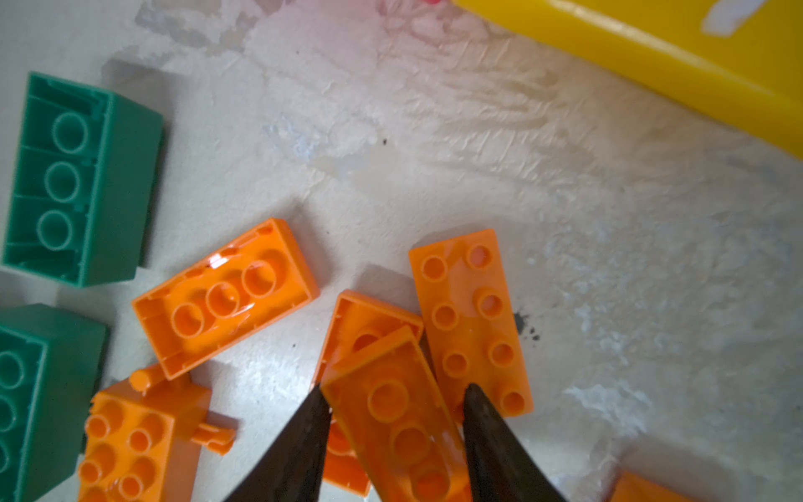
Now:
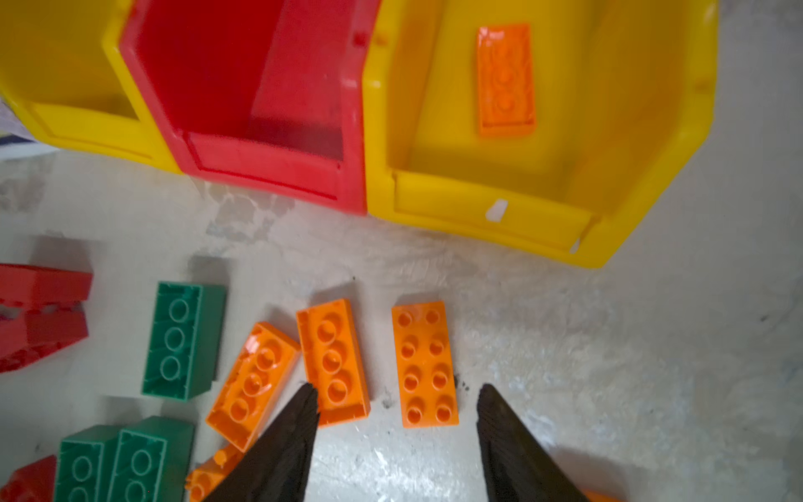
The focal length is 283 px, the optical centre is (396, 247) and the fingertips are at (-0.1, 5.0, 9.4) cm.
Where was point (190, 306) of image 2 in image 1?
[91, 129]
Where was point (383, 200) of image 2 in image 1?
out of view
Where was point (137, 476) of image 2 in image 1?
[3, 389]
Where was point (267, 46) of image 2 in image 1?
out of view
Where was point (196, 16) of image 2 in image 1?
out of view
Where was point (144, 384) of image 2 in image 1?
[7, 249]
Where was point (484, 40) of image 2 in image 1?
out of view
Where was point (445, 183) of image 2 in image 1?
out of view
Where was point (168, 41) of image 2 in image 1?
out of view
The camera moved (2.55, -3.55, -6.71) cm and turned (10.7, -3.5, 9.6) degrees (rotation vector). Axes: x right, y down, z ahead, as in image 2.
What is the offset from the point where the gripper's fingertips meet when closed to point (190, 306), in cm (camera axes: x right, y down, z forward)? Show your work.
Match in image 1: (91, 129)
Lens distortion: small, but non-square pixels can throw off triangulation
Depth by eye: about 17.5 cm
Right of the camera: about -12.8 cm
Down from the camera: about 3.4 cm
Offset = (right, down, depth) - fingertips = (-12.8, 3.4, 17.5) - (-0.1, 5.0, 9.4) = (-12.7, -1.6, 8.1) cm
Is that point where the fingertips would close? no
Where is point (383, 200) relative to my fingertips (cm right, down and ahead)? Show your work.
Match in image 1: out of view, so can't triangulate
Depth by eye: about 14.3 cm
Right of the camera: about -0.7 cm
Down from the camera: about -2.2 cm
Offset = (right, down, depth) - fingertips = (-0.7, -2.2, 14.3) - (-0.1, 5.0, 9.4) = (-0.6, -7.2, 4.9) cm
Is that point where the fingertips would close? no
